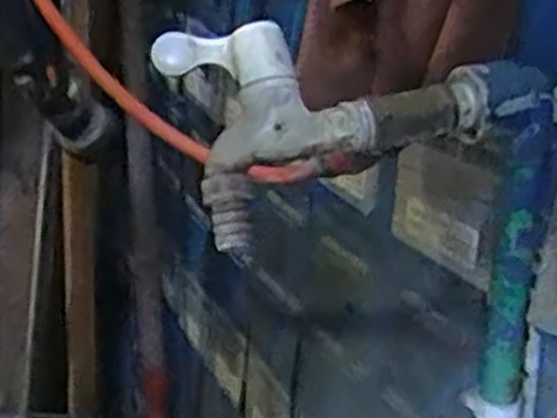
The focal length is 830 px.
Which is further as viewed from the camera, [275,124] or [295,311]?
[295,311]

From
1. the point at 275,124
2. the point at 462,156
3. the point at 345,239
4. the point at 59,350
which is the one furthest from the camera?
the point at 59,350

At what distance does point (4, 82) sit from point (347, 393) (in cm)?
66.7

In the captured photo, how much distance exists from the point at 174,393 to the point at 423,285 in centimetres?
63.2

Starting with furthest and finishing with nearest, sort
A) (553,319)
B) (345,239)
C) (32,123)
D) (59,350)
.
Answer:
(32,123), (59,350), (345,239), (553,319)

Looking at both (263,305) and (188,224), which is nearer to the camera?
(263,305)

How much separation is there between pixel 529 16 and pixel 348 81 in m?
0.103

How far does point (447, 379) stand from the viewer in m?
0.527

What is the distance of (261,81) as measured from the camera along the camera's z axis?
36.8 centimetres

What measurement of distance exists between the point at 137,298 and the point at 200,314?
226 millimetres

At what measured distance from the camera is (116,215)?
1230 millimetres

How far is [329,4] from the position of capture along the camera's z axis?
1.355 ft

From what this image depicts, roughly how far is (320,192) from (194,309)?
1.283 feet

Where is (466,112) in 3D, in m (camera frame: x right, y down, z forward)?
(0.090, -0.046, 0.391)

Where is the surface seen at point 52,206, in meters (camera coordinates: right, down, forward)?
(-0.239, -0.002, 0.884)

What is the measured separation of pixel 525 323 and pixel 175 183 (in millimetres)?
642

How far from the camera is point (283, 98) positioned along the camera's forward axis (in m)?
0.364

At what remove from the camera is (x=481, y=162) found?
467 mm

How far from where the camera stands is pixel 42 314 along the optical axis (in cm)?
93.7

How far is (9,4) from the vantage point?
2.335 ft

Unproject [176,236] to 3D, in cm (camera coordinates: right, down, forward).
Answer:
(-12.8, 3.4, 104.1)

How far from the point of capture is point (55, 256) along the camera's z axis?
0.923 m

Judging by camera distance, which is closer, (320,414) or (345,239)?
(345,239)
